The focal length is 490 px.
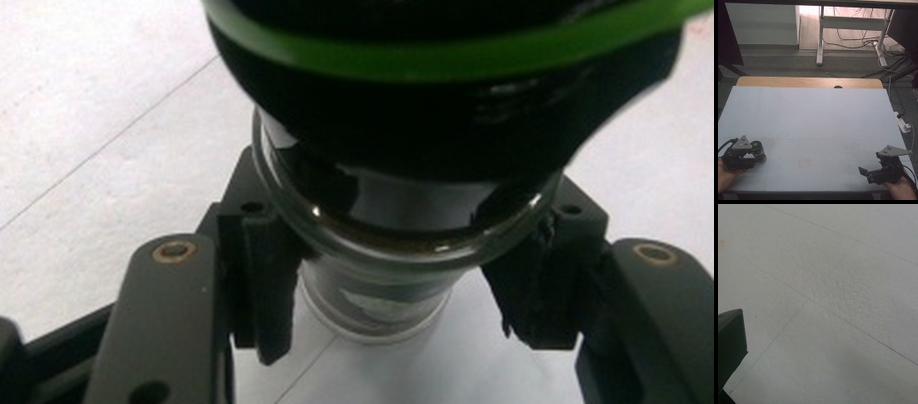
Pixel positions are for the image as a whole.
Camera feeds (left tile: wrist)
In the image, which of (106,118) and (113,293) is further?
(106,118)

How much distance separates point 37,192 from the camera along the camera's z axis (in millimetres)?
145

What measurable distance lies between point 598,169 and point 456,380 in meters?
0.080

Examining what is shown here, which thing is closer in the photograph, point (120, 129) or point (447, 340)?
point (447, 340)

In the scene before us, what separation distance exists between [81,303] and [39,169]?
0.046 m

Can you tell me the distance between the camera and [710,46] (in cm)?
17.4

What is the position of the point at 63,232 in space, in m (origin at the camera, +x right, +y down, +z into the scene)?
(-0.085, 0.009, 0.141)

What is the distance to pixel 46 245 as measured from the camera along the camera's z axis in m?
0.139

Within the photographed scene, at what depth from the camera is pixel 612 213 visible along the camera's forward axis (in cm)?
14.8

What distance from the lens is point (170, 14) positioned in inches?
6.76

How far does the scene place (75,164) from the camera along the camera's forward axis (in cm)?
14.9

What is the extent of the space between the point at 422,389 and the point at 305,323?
3.6 cm

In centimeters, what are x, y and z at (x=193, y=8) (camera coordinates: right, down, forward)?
(-5.7, -6.8, 17.3)

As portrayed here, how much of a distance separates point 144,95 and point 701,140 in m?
0.181

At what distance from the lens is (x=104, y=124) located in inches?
6.09

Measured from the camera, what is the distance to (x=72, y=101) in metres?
0.158

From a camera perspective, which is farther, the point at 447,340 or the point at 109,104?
the point at 109,104

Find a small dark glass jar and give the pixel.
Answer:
(407, 232)
